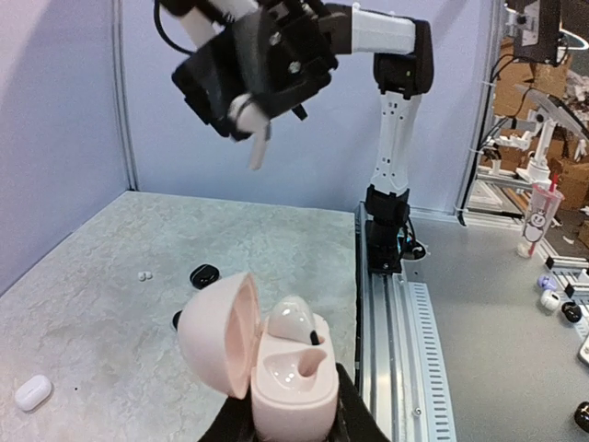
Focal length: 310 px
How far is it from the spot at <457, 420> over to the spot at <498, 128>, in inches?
Approx. 27.4 inches
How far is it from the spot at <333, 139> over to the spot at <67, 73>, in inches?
Approx. 28.5 inches
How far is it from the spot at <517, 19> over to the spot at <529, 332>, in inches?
Approx. 28.8 inches
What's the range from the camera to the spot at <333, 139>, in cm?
Approx. 79.7 centimeters
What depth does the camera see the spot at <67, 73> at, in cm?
Approx. 59.5 centimeters
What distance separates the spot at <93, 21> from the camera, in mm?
Approx. 629 millimeters
